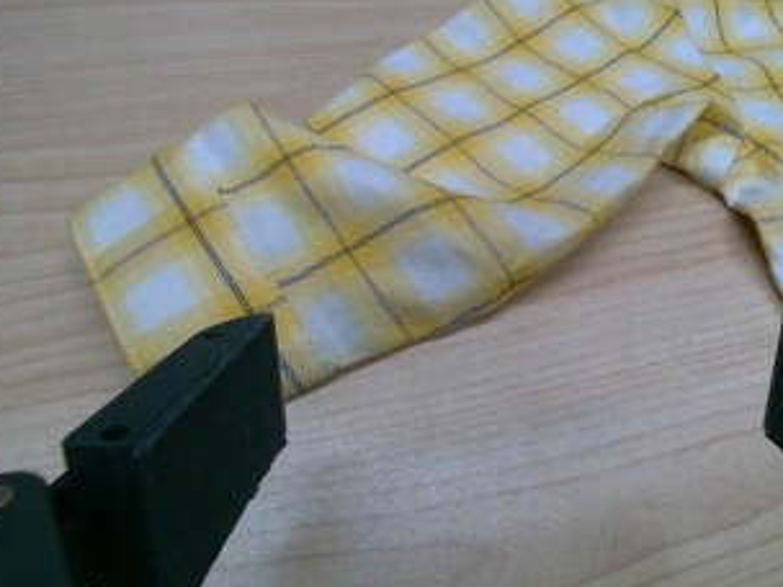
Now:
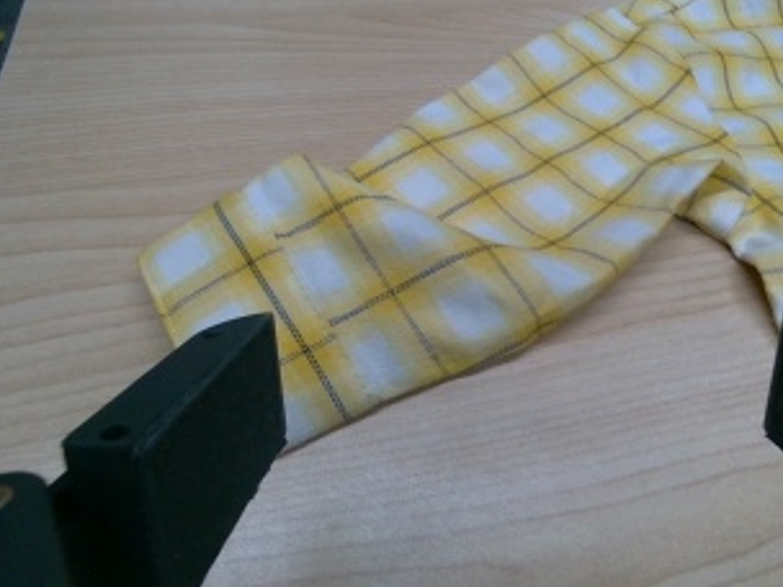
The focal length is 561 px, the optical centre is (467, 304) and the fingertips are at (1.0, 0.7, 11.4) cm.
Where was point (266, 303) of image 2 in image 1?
[208, 264]
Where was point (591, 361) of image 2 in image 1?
[570, 321]
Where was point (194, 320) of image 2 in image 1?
[129, 285]
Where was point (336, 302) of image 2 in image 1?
[285, 261]
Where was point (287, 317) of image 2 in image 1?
[230, 279]
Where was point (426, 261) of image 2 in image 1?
[385, 215]
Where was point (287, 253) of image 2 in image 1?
[231, 210]
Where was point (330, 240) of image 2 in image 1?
[280, 195]
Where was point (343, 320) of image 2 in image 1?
[294, 281]
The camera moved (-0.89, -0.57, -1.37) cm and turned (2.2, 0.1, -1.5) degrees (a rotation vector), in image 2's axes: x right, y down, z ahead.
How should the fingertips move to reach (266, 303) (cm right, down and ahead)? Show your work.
Match in image 1: (208, 264)
Lens distortion: small
Corrected for the turn = (208, 264) rotated by (-2.2, -0.1, 1.5) degrees = (208, 279)
Parallax in x = 208 - 266 = -58 px
Pixels from centre = 208 - 467 = -259 px
Depth = (focal length × move right - pixels from centre × move ahead) / parallax = (561 × (-0.89) - (-259) × (-1.37)) / (-58) = (-499.29 - 354.83) / (-58) = -854.12 / (-58) = 14.7 cm
Right of the camera = (x - centre x) × depth / focal length = (266 - 467) × 14.7 / 561 = -5.3 cm
Down from the camera = (y - centre y) × depth / focal length = (303 - 304) × 14.7 / 561 = 0.0 cm
From the fingertips = (right, down, depth) - fingertips = (-5.3, 0.0, 14.7) - (1.0, 0.7, 11.4) = (-6.3, -0.7, 3.3) cm
Between the fingers? no
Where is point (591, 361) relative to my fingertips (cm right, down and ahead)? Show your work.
Match in image 1: (570, 321)
Lens distortion: small
Corrected for the turn = (570, 321) rotated by (-2.2, -0.1, 1.5) degrees = (568, 345)
Parallax in x = 568 - 591 = -23 px
Pixels from centre = 568 - 467 = 101 px
Depth = (focal length × move right - pixels from centre × move ahead) / parallax = (561 × (-0.89) - 101 × (-1.37)) / (-23) = (-499.29 - (-138.37)) / (-23) = -360.92 / (-23) = 15.7 cm
Right of the camera = (x - centre x) × depth / focal length = (591 - 467) × 15.7 / 561 = 3.5 cm
Down from the camera = (y - centre y) × depth / focal length = (361 - 304) × 15.7 / 561 = 1.6 cm
From the fingertips = (right, down, depth) - fingertips = (3.5, 1.6, 15.7) - (1.0, 0.7, 11.4) = (2.5, 0.9, 4.3) cm
Between the fingers? no
